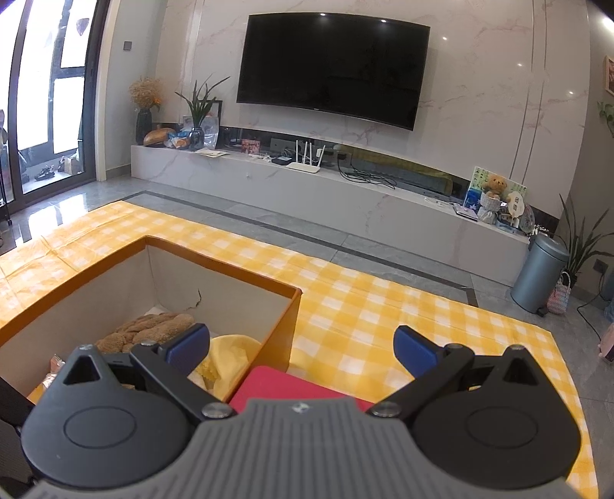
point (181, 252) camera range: 0.30 metres
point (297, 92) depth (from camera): 1.56 metres
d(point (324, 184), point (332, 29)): 0.99 metres
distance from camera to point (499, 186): 1.36 metres
